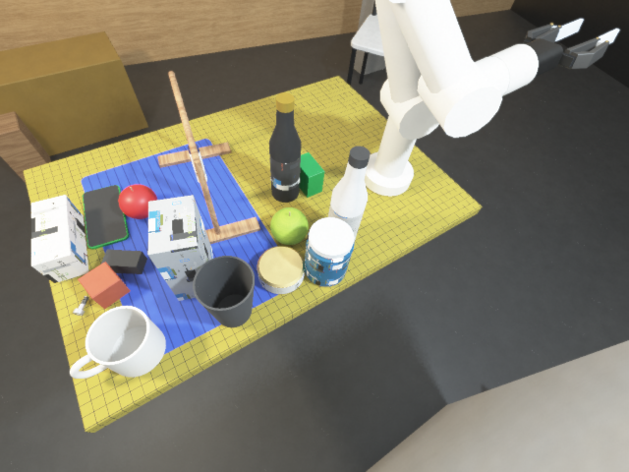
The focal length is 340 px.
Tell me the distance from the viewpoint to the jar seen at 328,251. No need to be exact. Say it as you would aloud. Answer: Fifty-three centimetres
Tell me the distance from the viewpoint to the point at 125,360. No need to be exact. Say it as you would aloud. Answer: Forty-five centimetres
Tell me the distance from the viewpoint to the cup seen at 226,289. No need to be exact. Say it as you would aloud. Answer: Fifty-eight centimetres
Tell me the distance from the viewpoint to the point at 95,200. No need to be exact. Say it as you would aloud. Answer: Sixty-eight centimetres
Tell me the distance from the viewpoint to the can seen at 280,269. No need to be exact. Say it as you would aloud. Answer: Fifty-nine centimetres
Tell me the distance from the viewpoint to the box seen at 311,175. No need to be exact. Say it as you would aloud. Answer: Sixty-nine centimetres
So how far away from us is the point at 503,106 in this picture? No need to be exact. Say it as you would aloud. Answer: Two hundred forty-six centimetres
